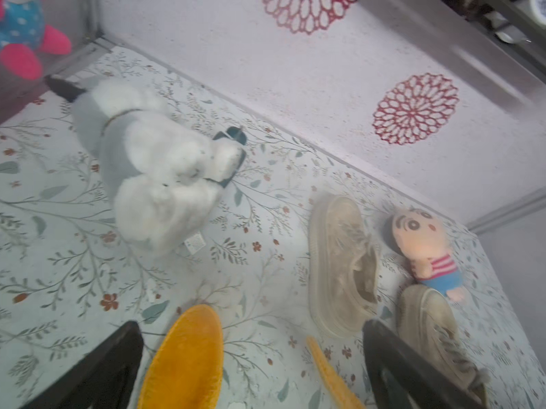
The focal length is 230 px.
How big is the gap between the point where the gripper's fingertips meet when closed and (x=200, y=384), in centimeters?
19.6

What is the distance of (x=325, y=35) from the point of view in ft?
1.507

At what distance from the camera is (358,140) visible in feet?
2.050

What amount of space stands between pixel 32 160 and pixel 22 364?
225 mm

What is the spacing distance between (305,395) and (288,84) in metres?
0.541

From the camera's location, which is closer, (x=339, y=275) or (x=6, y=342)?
(x=6, y=342)

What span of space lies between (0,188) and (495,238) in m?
1.094

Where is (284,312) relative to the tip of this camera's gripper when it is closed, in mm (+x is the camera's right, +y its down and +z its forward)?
(21, 95, 235)

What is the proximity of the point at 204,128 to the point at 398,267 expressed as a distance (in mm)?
476

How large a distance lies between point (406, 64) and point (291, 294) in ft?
1.600

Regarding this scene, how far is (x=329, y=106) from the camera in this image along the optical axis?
56.3 centimetres

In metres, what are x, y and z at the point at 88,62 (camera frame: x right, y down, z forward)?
(-0.346, -0.250, 0.403)

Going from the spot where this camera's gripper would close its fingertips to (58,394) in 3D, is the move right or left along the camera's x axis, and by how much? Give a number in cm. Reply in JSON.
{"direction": "left", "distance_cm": 5.0}

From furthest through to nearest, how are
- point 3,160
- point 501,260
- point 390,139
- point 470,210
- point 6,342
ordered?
point 470,210 > point 501,260 > point 390,139 > point 3,160 > point 6,342

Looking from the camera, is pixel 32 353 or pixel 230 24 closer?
pixel 32 353

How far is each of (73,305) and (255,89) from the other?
1.665 ft

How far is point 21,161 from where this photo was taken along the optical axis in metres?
0.268

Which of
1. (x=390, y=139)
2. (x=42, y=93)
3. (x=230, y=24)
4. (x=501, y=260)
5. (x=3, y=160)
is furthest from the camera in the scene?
(x=501, y=260)

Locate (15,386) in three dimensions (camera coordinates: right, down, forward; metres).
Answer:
(-0.221, 0.147, 0.182)

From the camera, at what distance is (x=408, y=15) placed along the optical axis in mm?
430

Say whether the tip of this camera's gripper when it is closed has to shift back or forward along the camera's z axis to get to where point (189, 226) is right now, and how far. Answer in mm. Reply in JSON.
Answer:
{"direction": "forward", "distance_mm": 170}

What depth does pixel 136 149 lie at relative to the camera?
0.211 meters

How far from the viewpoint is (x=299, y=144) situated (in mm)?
565

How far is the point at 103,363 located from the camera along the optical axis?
6.9 cm

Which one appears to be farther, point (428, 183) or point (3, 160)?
point (428, 183)

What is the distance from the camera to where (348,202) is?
45.3 centimetres

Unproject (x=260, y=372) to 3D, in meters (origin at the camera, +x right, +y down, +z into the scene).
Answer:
(-0.016, 0.189, 0.277)
